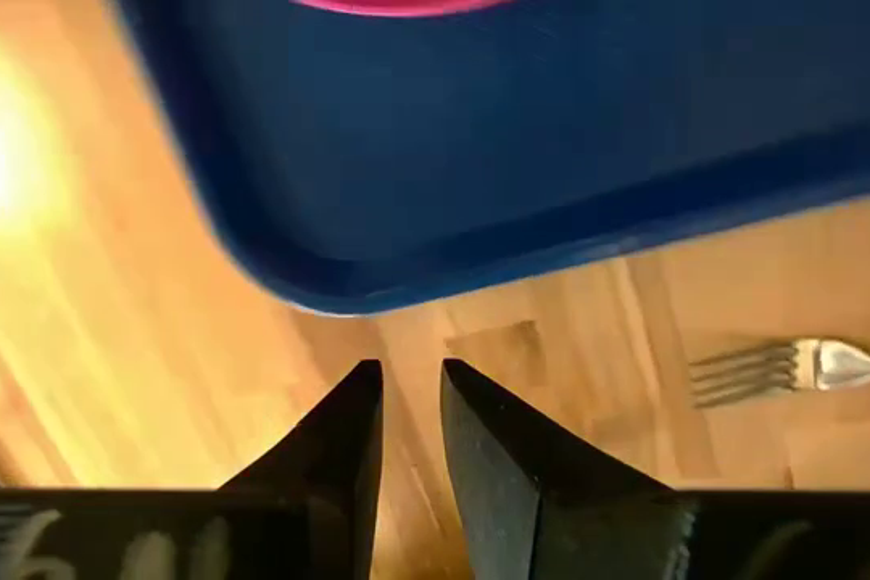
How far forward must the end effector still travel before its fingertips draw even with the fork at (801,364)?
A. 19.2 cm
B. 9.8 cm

B

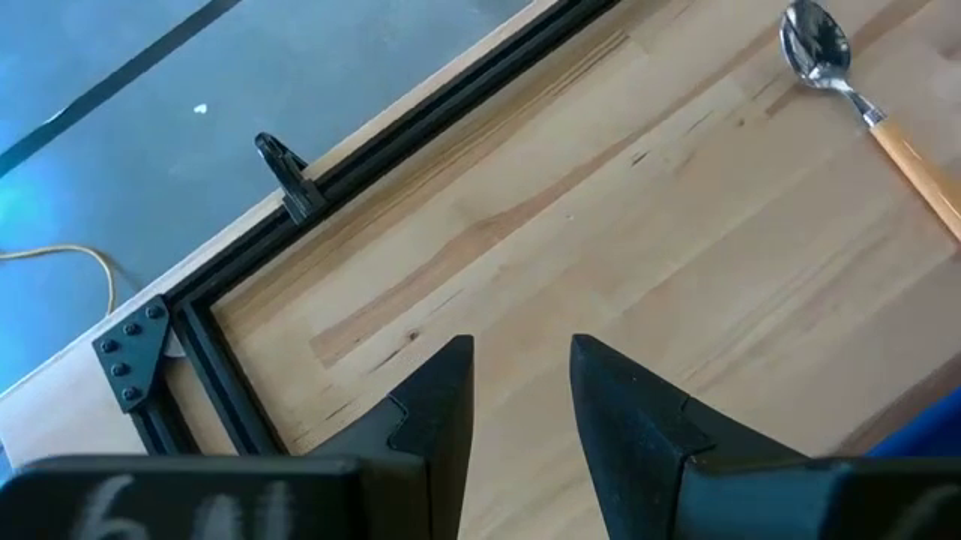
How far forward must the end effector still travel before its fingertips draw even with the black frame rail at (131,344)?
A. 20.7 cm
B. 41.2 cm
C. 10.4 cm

A

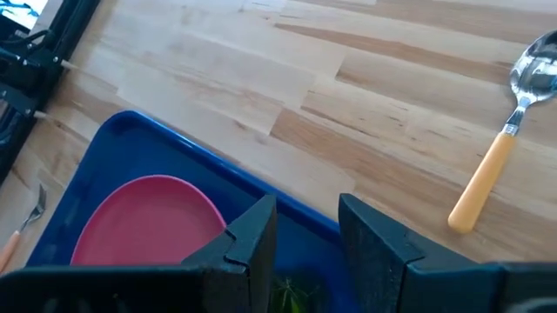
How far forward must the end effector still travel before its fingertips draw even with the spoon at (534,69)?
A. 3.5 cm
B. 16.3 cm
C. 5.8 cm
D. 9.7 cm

B

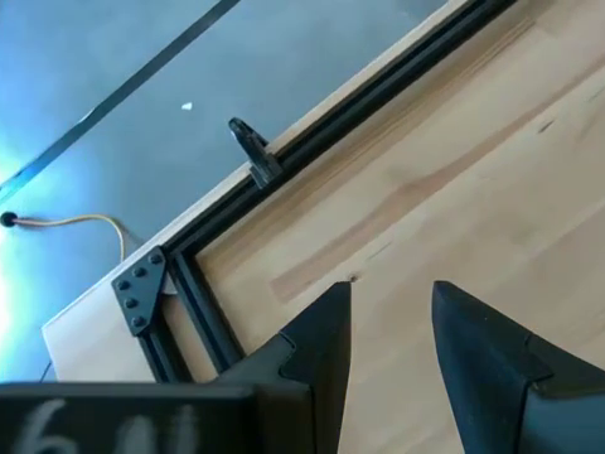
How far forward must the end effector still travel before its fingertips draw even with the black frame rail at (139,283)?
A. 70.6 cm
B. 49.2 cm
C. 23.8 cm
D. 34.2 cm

C

